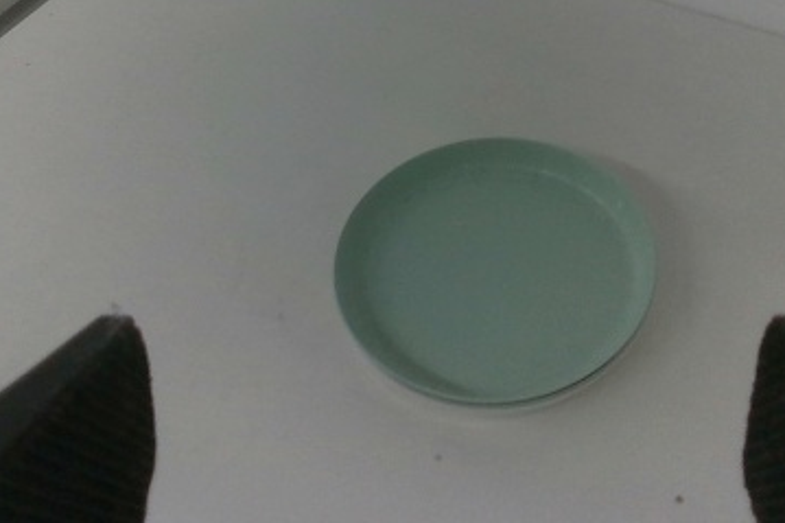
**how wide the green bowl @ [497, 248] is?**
183 millimetres

